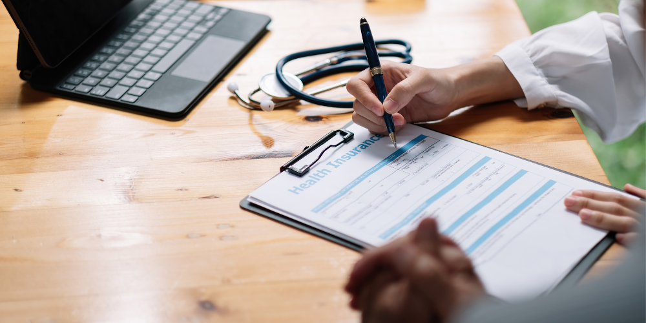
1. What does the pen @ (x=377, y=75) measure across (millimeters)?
11 mm
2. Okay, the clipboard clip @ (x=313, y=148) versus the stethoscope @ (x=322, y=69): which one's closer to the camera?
the clipboard clip
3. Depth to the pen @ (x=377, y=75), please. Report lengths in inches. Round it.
25 in
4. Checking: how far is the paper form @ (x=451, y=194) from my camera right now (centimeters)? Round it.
55 cm
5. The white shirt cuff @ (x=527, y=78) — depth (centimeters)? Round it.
69 cm
